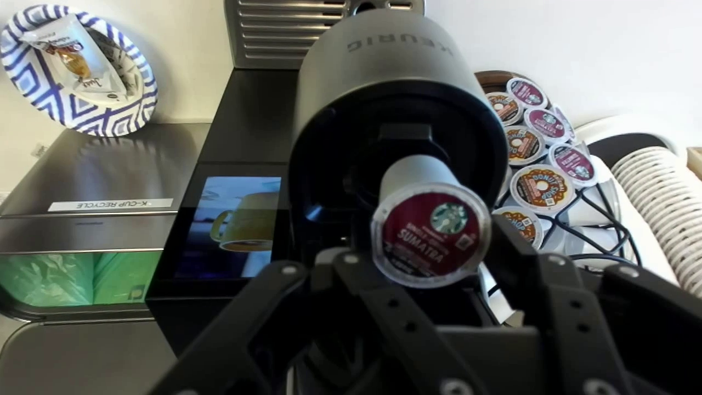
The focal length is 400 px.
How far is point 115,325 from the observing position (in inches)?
17.29

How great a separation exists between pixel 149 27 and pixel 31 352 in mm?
365

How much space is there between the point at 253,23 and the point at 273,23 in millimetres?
20

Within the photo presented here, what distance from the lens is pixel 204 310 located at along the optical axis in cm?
23.9

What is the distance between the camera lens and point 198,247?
0.26m

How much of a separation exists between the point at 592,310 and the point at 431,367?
0.05m

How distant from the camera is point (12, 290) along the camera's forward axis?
42.4 centimetres

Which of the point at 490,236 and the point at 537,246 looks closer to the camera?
the point at 490,236

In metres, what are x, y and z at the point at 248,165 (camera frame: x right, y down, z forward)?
(-0.083, -0.027, 0.318)

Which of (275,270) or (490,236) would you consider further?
(490,236)

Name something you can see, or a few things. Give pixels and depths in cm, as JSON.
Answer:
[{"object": "coffee pod", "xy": [430, 236], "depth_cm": 15.0}, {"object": "dark open coffeemaker chamber", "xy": [348, 151], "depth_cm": 20.9}, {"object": "open steel bin", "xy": [83, 230], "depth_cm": 38.1}]

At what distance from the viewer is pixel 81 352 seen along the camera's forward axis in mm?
421

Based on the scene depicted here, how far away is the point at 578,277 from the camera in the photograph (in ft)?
0.38

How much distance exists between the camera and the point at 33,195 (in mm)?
413

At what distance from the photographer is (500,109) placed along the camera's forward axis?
1.403ft

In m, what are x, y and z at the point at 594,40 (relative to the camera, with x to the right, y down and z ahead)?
(0.286, -0.189, 0.479)

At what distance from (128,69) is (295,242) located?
1.172 feet

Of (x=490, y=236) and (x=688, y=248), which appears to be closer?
(x=490, y=236)
